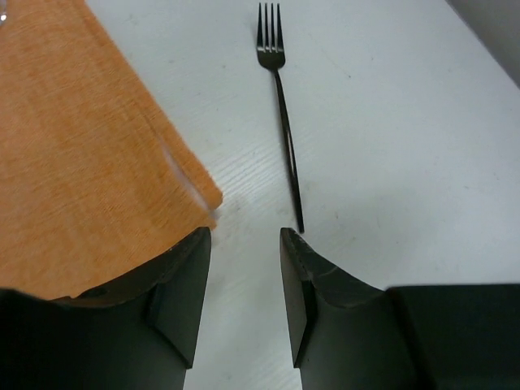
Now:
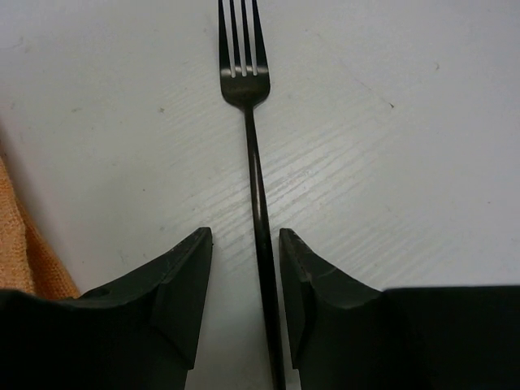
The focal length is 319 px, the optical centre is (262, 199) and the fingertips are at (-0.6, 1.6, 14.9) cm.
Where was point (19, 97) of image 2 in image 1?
[134, 51]
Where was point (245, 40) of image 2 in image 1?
[272, 30]
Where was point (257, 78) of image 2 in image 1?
[278, 54]
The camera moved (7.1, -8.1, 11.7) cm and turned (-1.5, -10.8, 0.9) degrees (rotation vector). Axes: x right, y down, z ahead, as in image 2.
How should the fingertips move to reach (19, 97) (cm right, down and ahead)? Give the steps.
Match in image 1: (134, 51)
Lens distortion: small
With the camera's turn undone = (134, 51) rotated by (1.5, 10.8, -0.9) degrees = (196, 51)
Shift in x = 196 - 19 = 177 px
Pixels from centre = 196 - 262 = -66 px
Depth = (focal length * move right - pixels from centre * move ahead) / shift = (319 * 7.1 - (-66) * 11.7) / 177 = (2264.9 - (-772.2)) / 177 = 3037.1 / 177 = 17.2 cm
Right of the camera ≈ -13.3 cm
Down from the camera ≈ -5.5 cm
Offset = (right, down, depth) - fingertips = (-13.3, -5.5, 17.2) - (-0.6, 1.6, 14.9) = (-12.7, -7.1, 2.3) cm
Is that point where the fingertips would close? no
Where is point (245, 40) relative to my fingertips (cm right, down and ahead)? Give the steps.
Match in image 1: (272, 30)
Lens distortion: small
With the camera's turn undone = (272, 30) rotated by (1.5, 10.8, -0.9) degrees = (331, 14)
Shift in x = 331 - 245 = 86 px
Pixels from centre = 331 - 262 = 69 px
Depth = (focal length * move right - pixels from centre * move ahead) / shift = (319 * 7.1 - 69 * 11.7) / 86 = (2264.9 - 807.3) / 86 = 1457.6 / 86 = 16.9 cm
Right of the camera = (x - centre x) * depth / focal length = (245 - 262) * 16.9 / 319 = -0.9 cm
Down from the camera = (y - centre y) * depth / focal length = (40 - 199) * 16.9 / 319 = -8.4 cm
Offset = (right, down, depth) - fingertips = (-0.9, -8.4, 16.9) - (-0.6, 1.6, 14.9) = (-0.3, -10.0, 2.0) cm
Is that point where the fingertips would close? no
